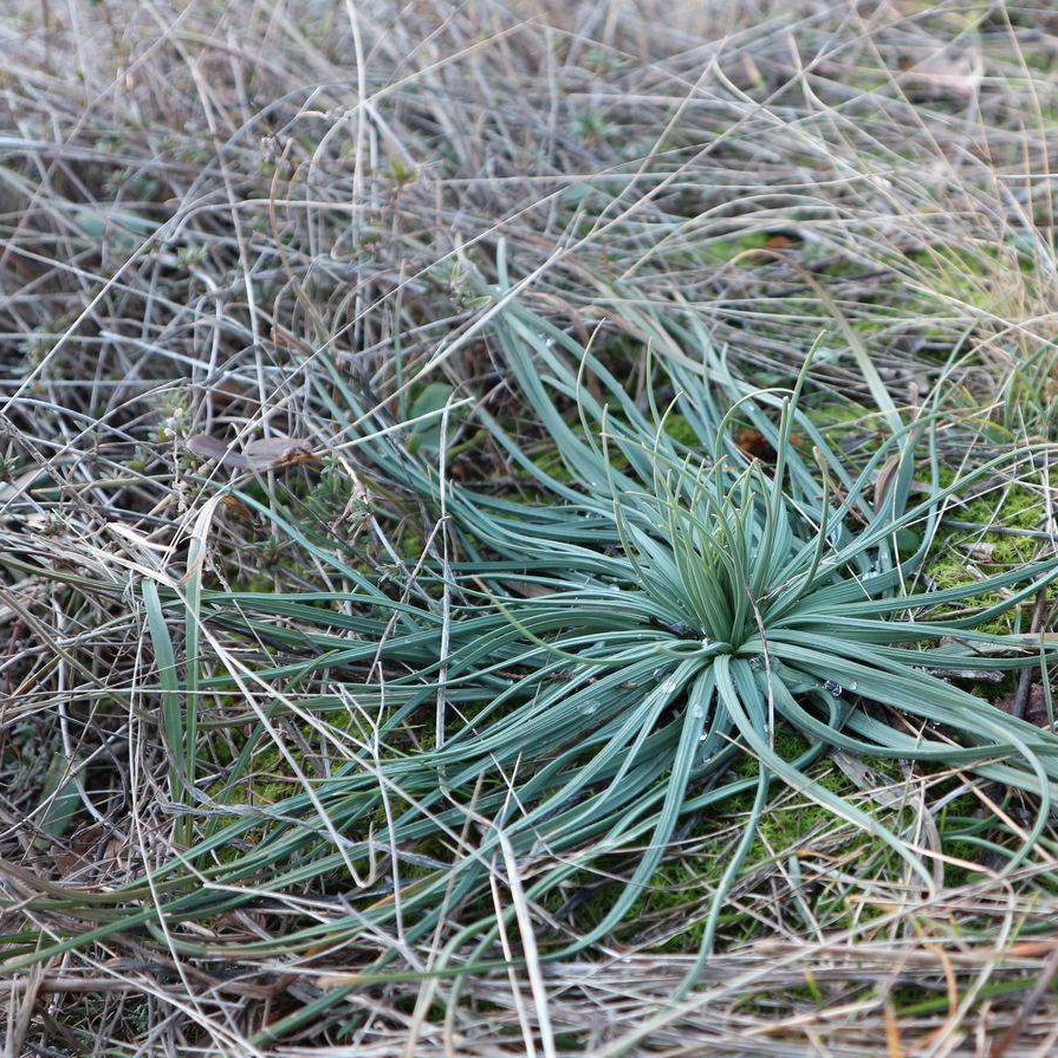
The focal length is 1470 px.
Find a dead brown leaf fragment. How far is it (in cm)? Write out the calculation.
Position in the image: (254, 453)
Endpoints: (185, 446), (316, 454)
Size in the image = √((316 − 185)² + (454 − 446)²) = 131 px
Real size ≈ 3.1 cm
Distance = focal length × real size / size in the image = 1470 × 3.1 / 131 = 34.8 cm
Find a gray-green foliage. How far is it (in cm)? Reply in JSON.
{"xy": [618, 657], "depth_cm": 31.4}
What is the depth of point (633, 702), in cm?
32.1
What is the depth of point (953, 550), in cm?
35.2
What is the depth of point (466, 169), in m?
0.465
